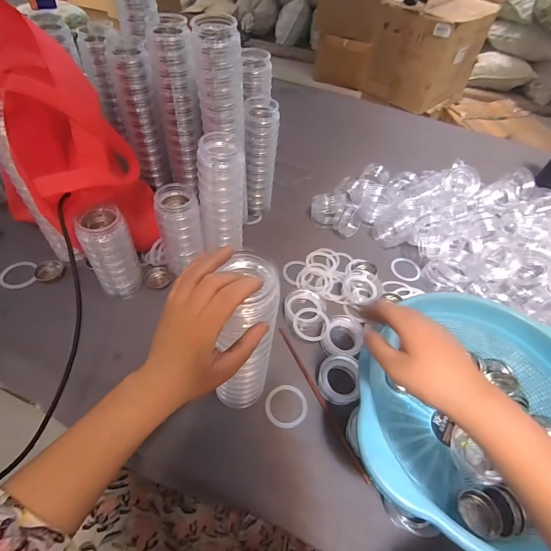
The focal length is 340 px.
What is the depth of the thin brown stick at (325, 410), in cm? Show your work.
Edges: (279, 328), (368, 484)
Real size ~ 26.0 cm
Size in the image = sqrt((368 - 279)**2 + (484 - 328)**2) = 180 px
Distance = focal length * real size / size in the image = 340 * 26.0 / 180 = 49.1 cm
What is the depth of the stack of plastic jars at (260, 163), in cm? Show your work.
Edges: (261, 95), (261, 215)
Real size ~ 24.4 cm
Size in the image = 215 - 95 = 120 px
Distance = focal length * real size / size in the image = 340 * 24.4 / 120 = 69.1 cm
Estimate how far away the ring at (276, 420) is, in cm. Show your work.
Edges: (286, 384), (286, 429)
Real size ~ 6.3 cm
Size in the image = 429 - 384 = 45 px
Distance = focal length * real size / size in the image = 340 * 6.3 / 45 = 47.6 cm
